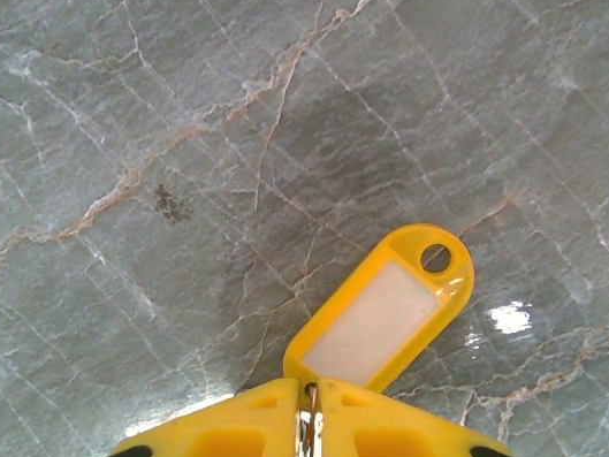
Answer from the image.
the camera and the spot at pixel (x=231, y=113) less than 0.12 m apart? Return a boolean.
true
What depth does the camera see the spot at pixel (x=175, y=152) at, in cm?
Roughly 9.3 cm.
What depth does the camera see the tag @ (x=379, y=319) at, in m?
0.095 m from the camera.
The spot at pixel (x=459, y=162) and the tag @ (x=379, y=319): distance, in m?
It comes to 0.036 m.
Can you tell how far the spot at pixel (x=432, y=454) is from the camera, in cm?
Around 6.4 cm.
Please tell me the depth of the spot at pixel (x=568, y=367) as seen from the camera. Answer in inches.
The depth is 3.7 in.
